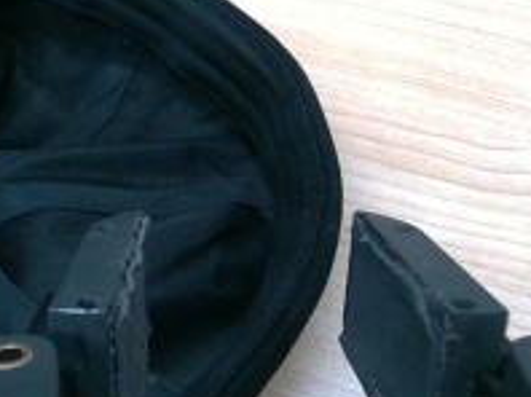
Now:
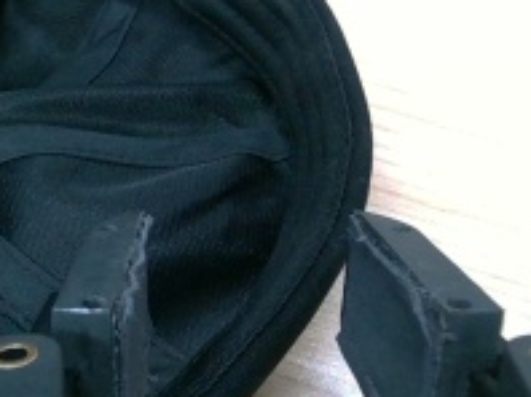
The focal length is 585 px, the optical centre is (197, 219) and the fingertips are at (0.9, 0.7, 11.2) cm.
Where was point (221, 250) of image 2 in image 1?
[211, 293]
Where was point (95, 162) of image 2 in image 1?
[96, 214]
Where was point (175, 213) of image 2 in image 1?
[169, 257]
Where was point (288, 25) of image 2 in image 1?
[267, 86]
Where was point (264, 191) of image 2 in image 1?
[250, 237]
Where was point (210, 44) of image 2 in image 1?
[199, 101]
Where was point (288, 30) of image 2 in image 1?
[267, 90]
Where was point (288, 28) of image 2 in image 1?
[267, 88]
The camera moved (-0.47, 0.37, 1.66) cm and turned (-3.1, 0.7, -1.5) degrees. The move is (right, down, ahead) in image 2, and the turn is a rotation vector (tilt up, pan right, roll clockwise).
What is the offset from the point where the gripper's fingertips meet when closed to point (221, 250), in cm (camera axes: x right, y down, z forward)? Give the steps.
Match in image 1: (211, 293)
Lens distortion: small
Corrected for the turn = (211, 293) rotated by (3.1, -0.7, 1.5) degrees = (202, 261)
Parallax in x = 202 - 221 = -19 px
Pixels from centre = 202 - 197 = 5 px
Depth = (focal length * move right - pixels from centre * move ahead) / parallax = (585 * (-0.47) - 5 * 1.66) / (-19) = (-274.95 - 8.3) / (-19) = -283.25 / (-19) = 14.9 cm
Right of the camera = (x - centre x) * depth / focal length = (221 - 197) * 14.9 / 585 = 0.6 cm
Down from the camera = (y - centre y) * depth / focal length = (250 - 219) * 14.9 / 585 = 0.8 cm
From the fingertips = (right, down, depth) - fingertips = (0.6, 0.8, 14.9) - (0.9, 0.7, 11.2) = (-0.3, 0.1, 3.7) cm
Between the fingers? no
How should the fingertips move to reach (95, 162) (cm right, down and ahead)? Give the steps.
Match in image 1: (96, 214)
Lens distortion: small
Corrected for the turn = (96, 214) rotated by (3.1, -0.7, 1.5) degrees = (89, 180)
Parallax in y = 180 - 162 = 18 px
Pixels from centre = 180 - 219 = -39 px
Depth = (focal length * move down - pixels from centre * move ahead) / parallax = (585 * 0.37 - (-39) * 1.66) / 18 = (216.45 - (-64.74)) / 18 = 281.19 / 18 = 15.6 cm
Right of the camera = (x - centre x) * depth / focal length = (95 - 197) * 15.6 / 585 = -2.7 cm
Down from the camera = (y - centre y) * depth / focal length = (162 - 219) * 15.6 / 585 = -1.5 cm
From the fingertips = (right, down, depth) - fingertips = (-2.7, -1.5, 15.6) - (0.9, 0.7, 11.2) = (-3.6, -2.2, 4.4) cm
Between the fingers? no
